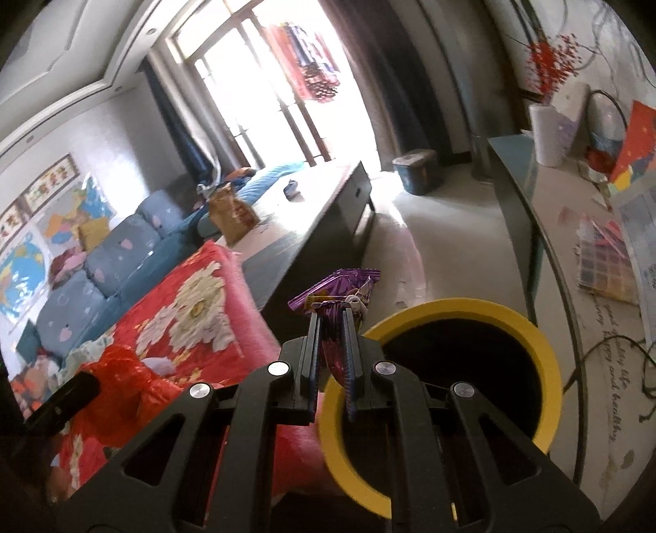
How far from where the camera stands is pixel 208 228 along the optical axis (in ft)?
6.54

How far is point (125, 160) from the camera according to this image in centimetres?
230.1

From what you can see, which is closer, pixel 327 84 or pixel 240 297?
pixel 240 297

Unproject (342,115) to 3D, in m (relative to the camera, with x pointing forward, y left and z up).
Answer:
(2.504, -0.159, 1.631)

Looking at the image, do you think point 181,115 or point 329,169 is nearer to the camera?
point 329,169

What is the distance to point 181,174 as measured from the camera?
2855mm

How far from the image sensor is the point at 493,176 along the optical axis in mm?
956

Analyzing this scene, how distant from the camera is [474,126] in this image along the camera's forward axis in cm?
122.9

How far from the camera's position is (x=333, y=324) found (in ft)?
0.41

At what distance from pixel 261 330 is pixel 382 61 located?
180.4 centimetres

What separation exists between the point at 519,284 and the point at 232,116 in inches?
116.33

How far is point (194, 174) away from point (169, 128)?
67.8 cm

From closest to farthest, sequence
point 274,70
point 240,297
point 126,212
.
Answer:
1. point 240,297
2. point 274,70
3. point 126,212

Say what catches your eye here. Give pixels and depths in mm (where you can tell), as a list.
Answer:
- yellow-rimmed bin [533,340]: 199 mm
- purple foil wrapper [340,295]

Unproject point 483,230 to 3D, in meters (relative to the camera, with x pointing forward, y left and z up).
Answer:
(1.091, -0.777, 0.156)

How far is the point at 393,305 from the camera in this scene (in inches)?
40.05

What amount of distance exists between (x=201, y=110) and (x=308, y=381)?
10.201ft

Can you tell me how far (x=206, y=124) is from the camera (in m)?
2.32
